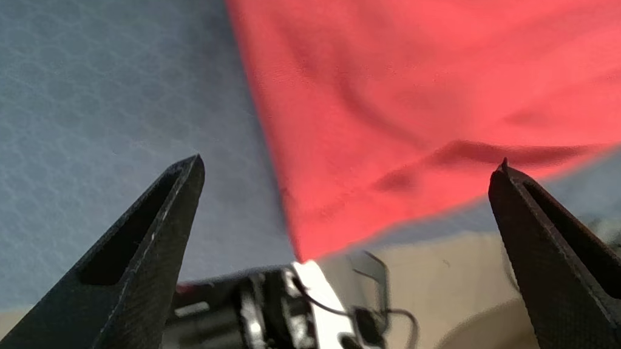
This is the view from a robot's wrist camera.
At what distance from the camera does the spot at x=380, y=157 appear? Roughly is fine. I'd estimate 206mm.
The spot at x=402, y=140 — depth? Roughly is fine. Somewhere near 202mm.
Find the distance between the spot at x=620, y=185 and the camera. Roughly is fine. It's roughly 266mm from the lens.
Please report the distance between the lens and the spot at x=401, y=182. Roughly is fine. Around 214mm.
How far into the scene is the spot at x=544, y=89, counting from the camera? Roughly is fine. Roughly 212mm.
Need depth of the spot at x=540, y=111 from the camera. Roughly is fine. Roughly 221mm.
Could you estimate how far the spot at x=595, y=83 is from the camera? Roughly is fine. Approximately 225mm.
